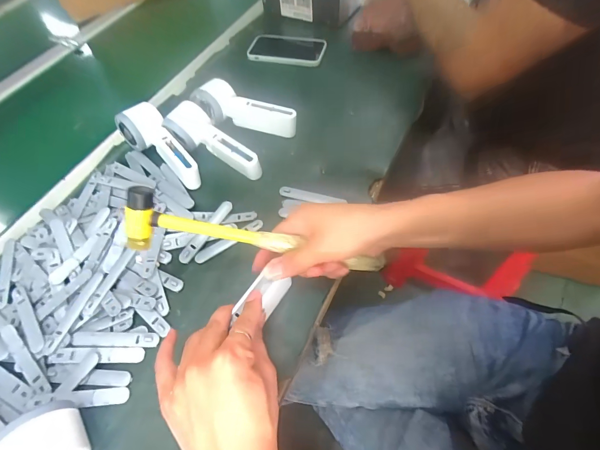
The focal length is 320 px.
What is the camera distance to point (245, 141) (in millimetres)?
515

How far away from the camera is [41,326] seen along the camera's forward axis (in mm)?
362

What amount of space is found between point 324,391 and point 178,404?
255mm

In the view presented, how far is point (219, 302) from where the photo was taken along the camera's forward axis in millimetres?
398

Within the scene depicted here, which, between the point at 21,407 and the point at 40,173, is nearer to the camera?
the point at 21,407

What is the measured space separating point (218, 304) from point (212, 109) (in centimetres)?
30.1

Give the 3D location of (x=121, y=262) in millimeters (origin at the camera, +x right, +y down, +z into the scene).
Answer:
(-220, 47, 400)

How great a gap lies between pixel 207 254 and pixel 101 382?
0.17 meters

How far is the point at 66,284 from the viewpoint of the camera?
387 mm

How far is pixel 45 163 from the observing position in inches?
37.06

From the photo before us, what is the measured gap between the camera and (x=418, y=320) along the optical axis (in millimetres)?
451

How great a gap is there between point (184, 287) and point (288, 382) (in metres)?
0.17

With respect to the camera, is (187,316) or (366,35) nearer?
(187,316)

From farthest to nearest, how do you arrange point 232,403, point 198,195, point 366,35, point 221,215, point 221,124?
point 366,35
point 221,124
point 198,195
point 221,215
point 232,403

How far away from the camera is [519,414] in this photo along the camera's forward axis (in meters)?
0.38

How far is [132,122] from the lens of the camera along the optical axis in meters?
0.48

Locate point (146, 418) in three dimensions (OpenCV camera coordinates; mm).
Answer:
(-151, 190, 319)

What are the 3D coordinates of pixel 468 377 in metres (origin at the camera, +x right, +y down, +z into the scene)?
(0.211, 0.191, 0.407)

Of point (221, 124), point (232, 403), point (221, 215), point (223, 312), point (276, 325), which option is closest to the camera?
point (232, 403)

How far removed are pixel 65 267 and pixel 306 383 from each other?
0.34 meters

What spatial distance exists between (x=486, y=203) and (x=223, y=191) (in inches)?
13.36

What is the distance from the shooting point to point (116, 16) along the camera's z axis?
78.0 centimetres

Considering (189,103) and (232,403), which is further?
(189,103)
